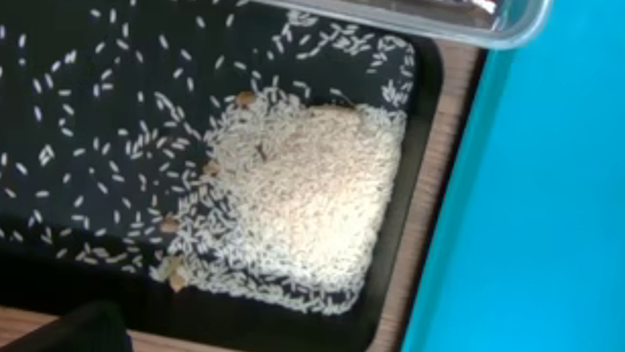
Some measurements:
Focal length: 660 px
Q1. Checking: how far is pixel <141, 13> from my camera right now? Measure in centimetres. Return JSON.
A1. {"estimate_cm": 36.3}

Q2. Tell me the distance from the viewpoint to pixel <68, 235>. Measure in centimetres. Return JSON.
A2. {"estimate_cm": 39.9}

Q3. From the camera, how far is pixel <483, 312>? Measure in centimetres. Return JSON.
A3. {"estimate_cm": 39.0}

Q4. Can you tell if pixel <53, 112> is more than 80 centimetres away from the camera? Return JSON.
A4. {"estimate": false}

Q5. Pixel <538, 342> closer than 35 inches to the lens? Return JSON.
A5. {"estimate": true}

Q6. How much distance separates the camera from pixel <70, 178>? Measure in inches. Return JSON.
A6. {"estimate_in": 15.3}

